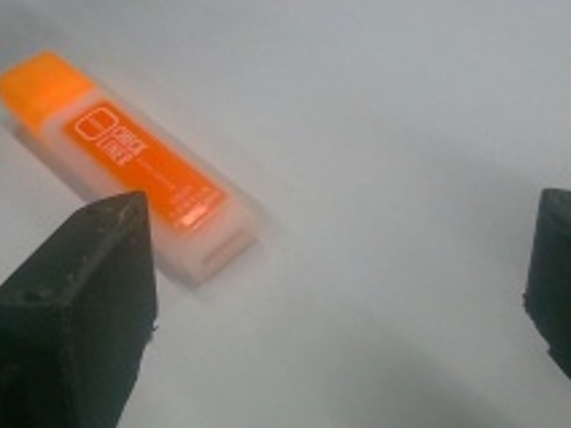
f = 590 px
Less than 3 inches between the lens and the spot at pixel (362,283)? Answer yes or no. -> No
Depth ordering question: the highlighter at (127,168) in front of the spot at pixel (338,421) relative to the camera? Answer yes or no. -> No
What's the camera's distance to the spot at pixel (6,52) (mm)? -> The camera is 258 millimetres from the spot at pixel (6,52).
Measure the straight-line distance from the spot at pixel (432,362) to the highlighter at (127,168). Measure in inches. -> Estimated: 4.0 inches.
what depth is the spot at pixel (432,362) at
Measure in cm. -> The spot at pixel (432,362) sits about 13.7 centimetres away.
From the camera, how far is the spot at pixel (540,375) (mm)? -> It's 131 millimetres away.
